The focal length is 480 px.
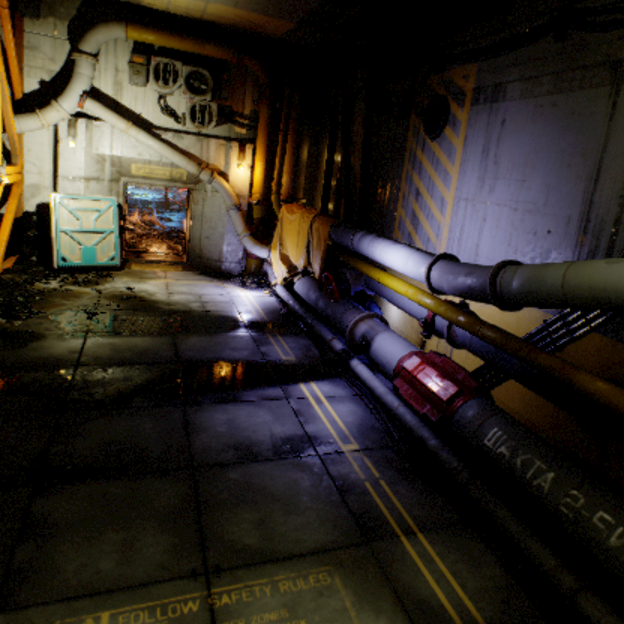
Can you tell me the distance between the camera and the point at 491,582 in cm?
443

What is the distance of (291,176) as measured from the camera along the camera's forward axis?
14491 mm

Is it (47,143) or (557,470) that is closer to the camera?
(557,470)

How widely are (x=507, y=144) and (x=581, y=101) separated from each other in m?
1.36

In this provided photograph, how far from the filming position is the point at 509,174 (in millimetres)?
7020

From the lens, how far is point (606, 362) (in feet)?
18.1

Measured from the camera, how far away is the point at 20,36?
1216 cm

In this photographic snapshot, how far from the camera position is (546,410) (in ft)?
21.0

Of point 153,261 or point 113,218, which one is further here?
point 153,261

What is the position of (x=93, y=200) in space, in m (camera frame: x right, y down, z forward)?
(-5.94, -3.13, 13.43)

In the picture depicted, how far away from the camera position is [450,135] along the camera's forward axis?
845 centimetres

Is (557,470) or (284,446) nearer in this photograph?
(557,470)

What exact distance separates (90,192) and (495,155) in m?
11.1

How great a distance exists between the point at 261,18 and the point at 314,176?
494 centimetres

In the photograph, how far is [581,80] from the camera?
576 cm

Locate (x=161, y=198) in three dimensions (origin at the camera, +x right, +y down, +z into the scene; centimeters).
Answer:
(-1081, -835, 3512)

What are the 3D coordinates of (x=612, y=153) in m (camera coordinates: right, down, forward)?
(3.60, -1.90, 5.36)

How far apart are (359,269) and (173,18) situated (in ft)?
31.0

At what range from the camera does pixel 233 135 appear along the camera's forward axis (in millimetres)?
14518

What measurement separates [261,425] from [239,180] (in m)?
9.77

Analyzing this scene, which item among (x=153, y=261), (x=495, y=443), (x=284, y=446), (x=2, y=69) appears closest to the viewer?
(x=495, y=443)

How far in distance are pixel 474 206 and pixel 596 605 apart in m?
5.71

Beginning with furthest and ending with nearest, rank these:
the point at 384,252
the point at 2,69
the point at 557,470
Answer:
the point at 2,69, the point at 384,252, the point at 557,470
